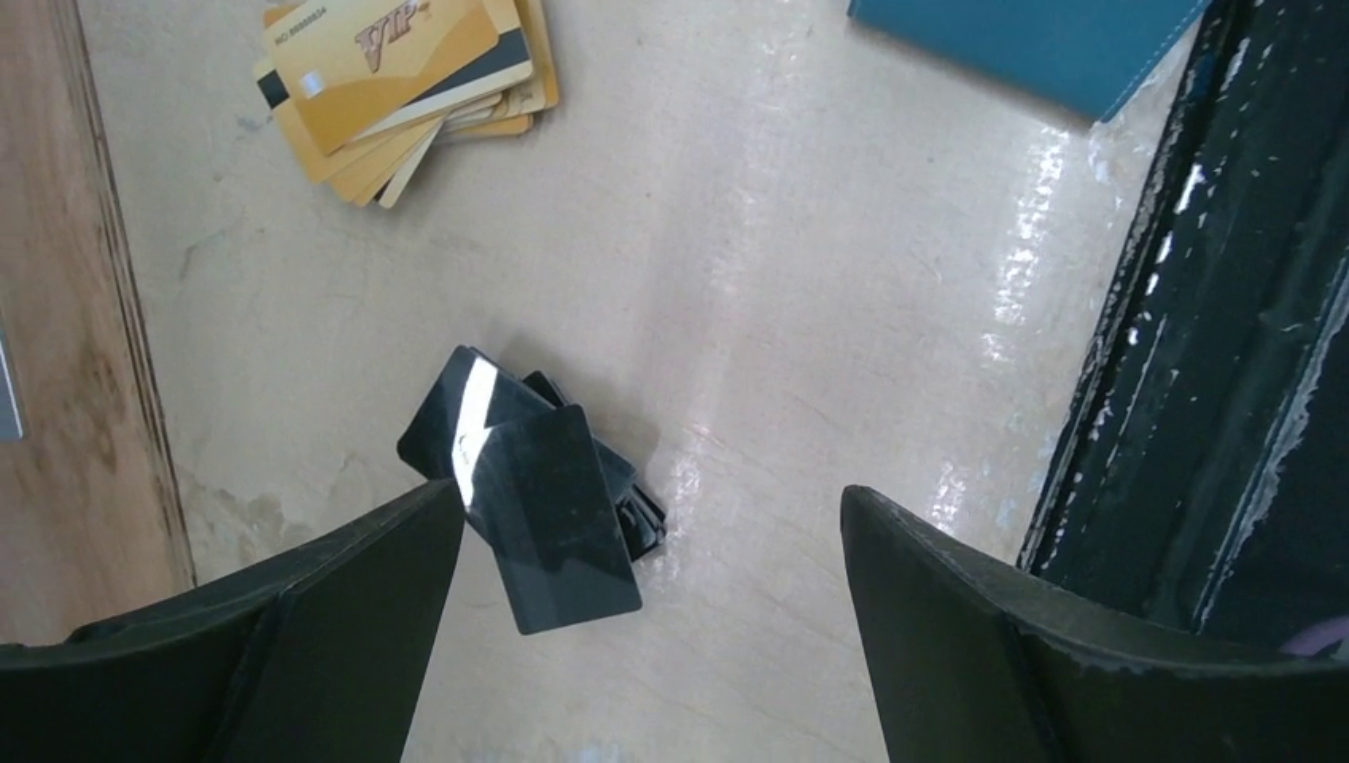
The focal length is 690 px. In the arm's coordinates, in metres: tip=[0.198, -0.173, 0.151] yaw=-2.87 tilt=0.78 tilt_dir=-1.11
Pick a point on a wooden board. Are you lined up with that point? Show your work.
Wooden board: pixel (96, 560)
Going straight down, the gripper lands at: (722, 420)
Gap right in the image: about -0.295 m
Gap up in the image: about -0.074 m
Image right, in the arm's axes = (cos(yaw), sin(yaw)) = (cos(-2.87), sin(-2.87)) = (-0.963, -0.268)
Image up, in the arm's axes = (-sin(yaw), cos(yaw)) = (0.268, -0.963)
Move = gap right * image right + gap up * image up = -0.295 * (-0.963, -0.268) + (-0.074) * (0.268, -0.963) = (0.264, 0.150) m
Goal = tip + move = (0.198, -0.173) + (0.264, 0.150) = (0.462, -0.023) m
Length of the move = sqrt(0.264^2 + 0.150^2) = 0.304 m
Lined up (within 0.02 m)? 0.304 >= 0.02, so no
